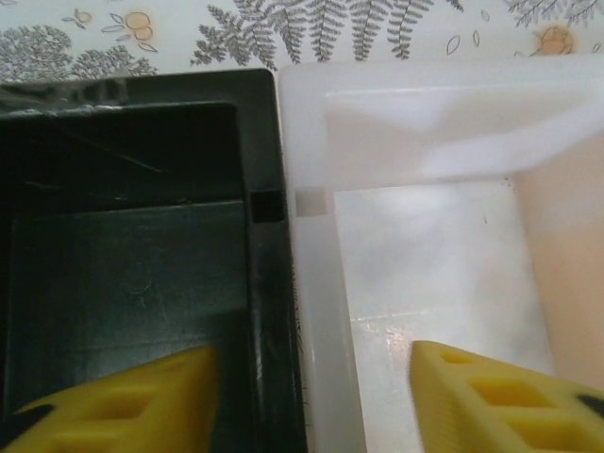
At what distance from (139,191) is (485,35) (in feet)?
0.604

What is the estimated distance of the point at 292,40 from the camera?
7.05 inches

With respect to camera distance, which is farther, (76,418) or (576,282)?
(576,282)

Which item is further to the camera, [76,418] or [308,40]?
[308,40]

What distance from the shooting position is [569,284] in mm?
147

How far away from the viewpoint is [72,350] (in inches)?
5.58

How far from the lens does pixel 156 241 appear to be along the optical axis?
15.2cm

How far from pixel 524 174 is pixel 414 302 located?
7.9cm

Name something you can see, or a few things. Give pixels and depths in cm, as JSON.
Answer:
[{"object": "white bin", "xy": [434, 256], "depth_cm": 16.0}, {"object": "black bin", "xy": [124, 245], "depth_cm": 15.1}]

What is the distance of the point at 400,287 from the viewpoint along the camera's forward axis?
0.510ft

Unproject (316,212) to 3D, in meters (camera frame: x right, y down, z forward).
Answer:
(0.003, -0.003, 0.087)

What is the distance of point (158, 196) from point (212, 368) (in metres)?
0.082

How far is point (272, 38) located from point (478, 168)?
115mm

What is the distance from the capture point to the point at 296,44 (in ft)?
0.587

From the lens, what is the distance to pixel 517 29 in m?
0.190

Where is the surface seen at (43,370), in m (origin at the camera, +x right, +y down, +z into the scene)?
(-0.100, 0.055, 0.139)

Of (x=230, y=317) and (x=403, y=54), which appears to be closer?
(x=230, y=317)

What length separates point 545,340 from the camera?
156mm
